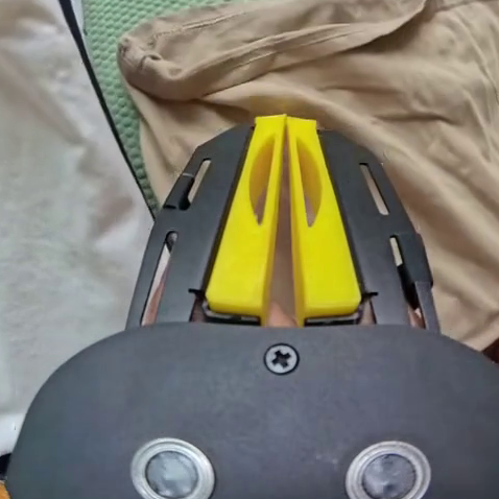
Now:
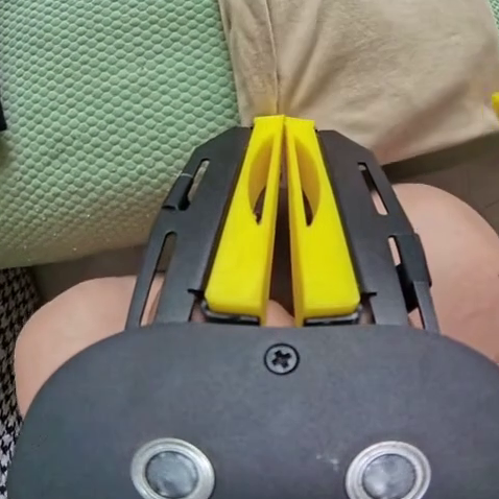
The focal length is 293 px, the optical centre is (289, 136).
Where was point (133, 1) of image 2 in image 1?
hidden
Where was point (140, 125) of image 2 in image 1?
hidden
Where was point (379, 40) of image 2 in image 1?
out of view
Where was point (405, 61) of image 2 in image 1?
out of view
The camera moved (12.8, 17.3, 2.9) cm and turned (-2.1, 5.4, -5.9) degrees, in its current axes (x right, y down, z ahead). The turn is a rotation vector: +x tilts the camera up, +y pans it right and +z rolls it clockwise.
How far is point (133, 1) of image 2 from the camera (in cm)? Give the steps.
Same point in image 1: hidden, so can't triangulate
Estimated depth ≈ 17.6 cm
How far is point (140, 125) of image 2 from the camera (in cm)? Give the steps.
Same point in image 1: hidden, so can't triangulate
Estimated depth ≈ 17.6 cm
